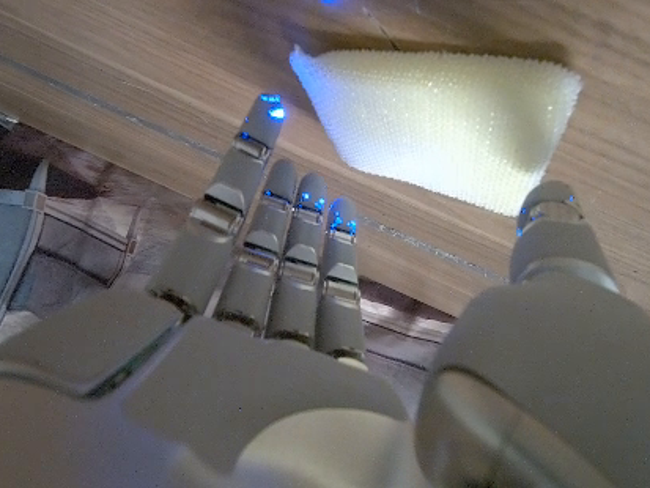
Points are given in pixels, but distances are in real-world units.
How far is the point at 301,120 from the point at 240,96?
Roughly 4.3 centimetres.
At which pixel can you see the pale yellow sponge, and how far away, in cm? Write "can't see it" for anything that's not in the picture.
444,104, 13.3 centimetres
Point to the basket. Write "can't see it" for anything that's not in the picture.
can't see it
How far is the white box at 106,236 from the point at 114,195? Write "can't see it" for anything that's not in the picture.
can't see it
